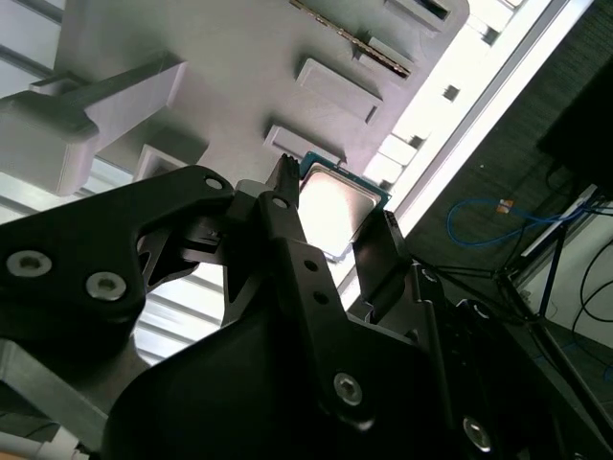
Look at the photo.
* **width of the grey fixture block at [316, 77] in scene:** 1.7 cm
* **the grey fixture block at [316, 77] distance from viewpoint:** 23.8 cm
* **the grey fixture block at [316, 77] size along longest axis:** 5.5 cm
